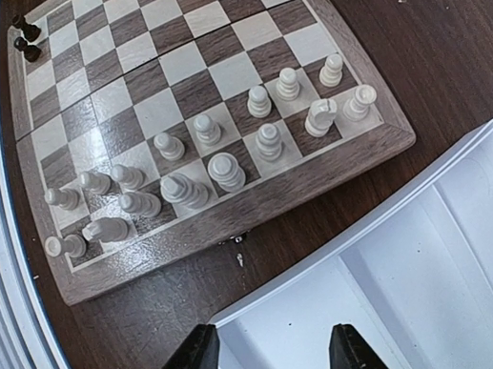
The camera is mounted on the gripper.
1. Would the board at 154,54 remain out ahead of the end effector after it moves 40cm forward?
no
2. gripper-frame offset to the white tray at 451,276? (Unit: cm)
14.0cm right, 7.6cm down, 10.2cm forward
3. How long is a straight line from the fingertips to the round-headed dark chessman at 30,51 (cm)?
~29.7cm
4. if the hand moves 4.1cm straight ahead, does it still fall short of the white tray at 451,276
yes
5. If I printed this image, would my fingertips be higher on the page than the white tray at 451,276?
no
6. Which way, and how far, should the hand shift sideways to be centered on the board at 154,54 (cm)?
9.0cm left
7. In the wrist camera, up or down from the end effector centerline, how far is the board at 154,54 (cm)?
7.6cm up
